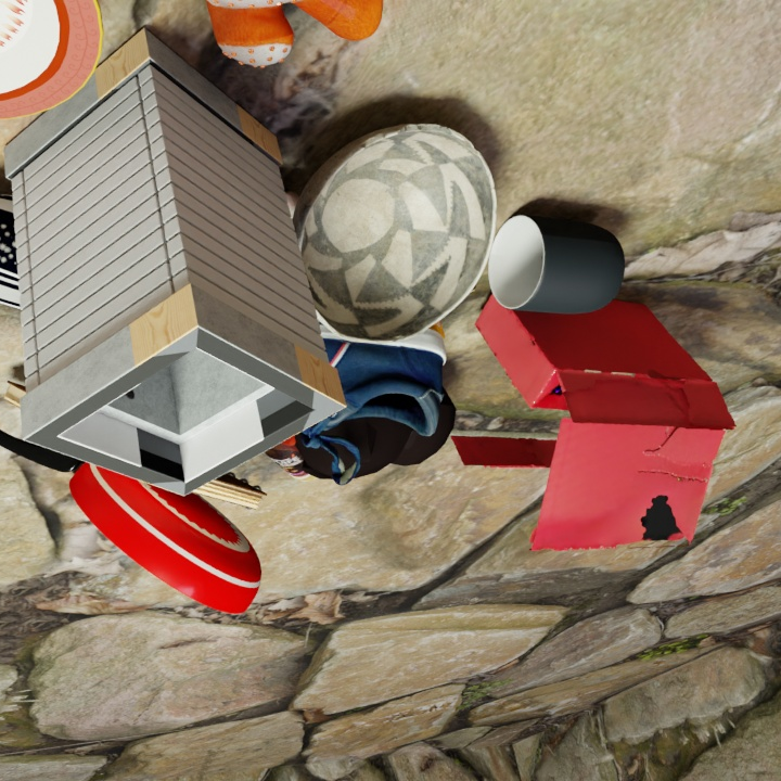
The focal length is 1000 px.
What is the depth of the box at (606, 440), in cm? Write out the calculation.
Edges: (454, 438), (722, 438)
Real span: about 25.8 cm
Span in pixels = 722 - 454 = 268 px
Distance from the camera = focal length * real span / span in pixels = 1000 * 25.8 / 268 = 96.3 cm
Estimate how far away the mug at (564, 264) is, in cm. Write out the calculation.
Edges: (487, 264), (624, 264)
Real span: about 12.7 cm
Span in pixels = 624 - 487 = 137 px
Distance from the camera = focal length * real span / span in pixels = 1000 * 12.7 / 137 = 92.7 cm
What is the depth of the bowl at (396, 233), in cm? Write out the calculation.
Edges: (396, 126), (396, 341)
Real span: about 17.3 cm
Span in pixels = 341 - 126 = 215 px
Distance from the camera = focal length * real span / span in pixels = 1000 * 17.3 / 215 = 80.5 cm
